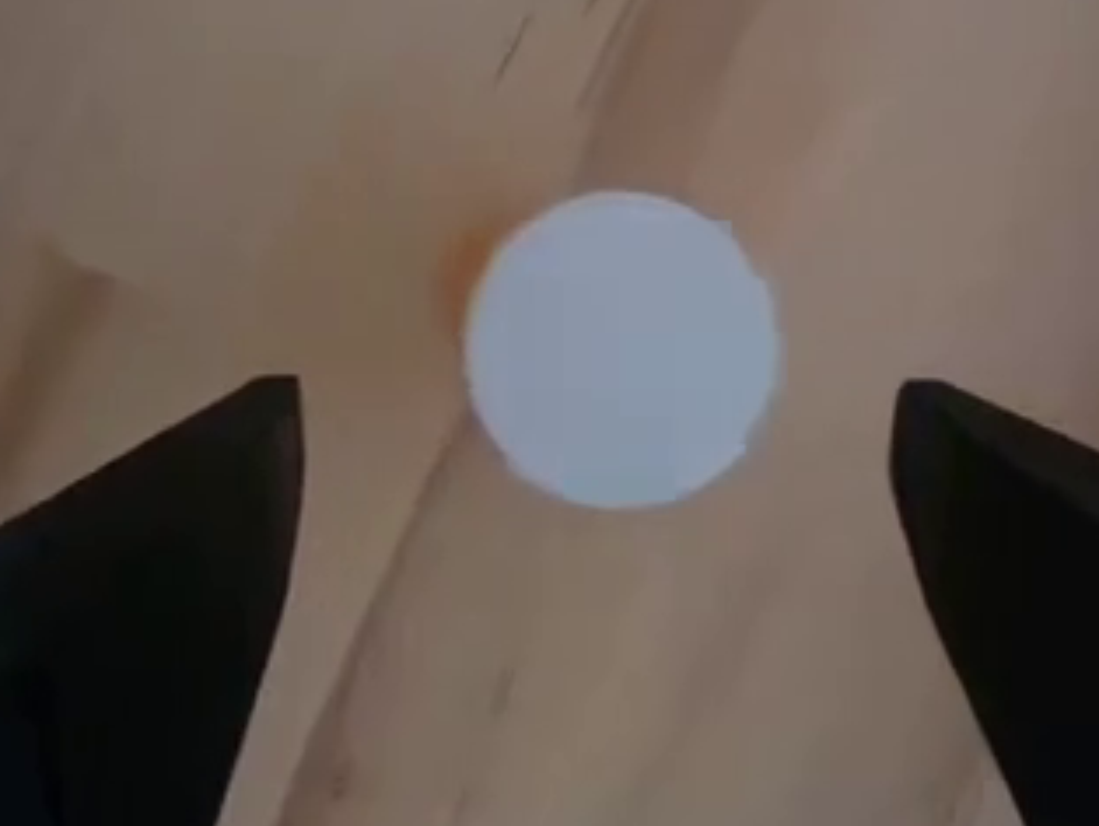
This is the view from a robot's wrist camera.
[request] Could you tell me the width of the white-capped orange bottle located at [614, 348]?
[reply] 1.8 inches
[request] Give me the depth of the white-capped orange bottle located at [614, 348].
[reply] The white-capped orange bottle located at [614, 348] sits about 6.2 inches away.
